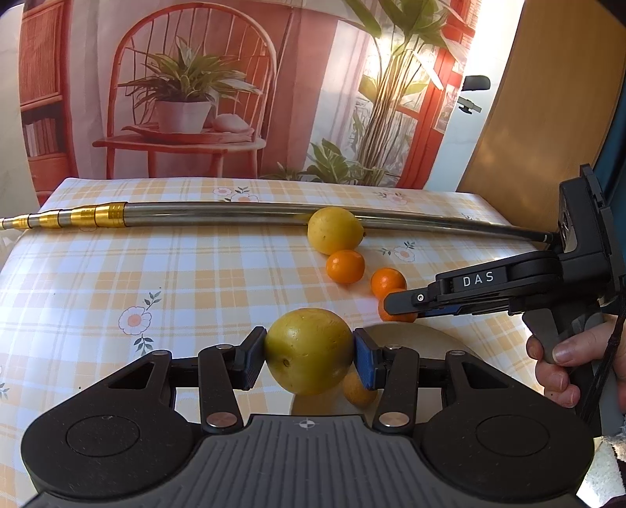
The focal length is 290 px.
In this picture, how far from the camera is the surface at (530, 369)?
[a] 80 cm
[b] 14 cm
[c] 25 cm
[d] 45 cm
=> [c] 25 cm
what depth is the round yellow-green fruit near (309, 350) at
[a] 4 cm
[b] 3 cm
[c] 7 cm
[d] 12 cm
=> [d] 12 cm
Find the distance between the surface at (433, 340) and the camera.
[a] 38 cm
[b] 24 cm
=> [b] 24 cm
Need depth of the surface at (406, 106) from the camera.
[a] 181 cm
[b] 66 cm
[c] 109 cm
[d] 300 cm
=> [b] 66 cm
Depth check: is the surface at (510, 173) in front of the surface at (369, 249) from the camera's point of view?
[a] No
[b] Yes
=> [a] No
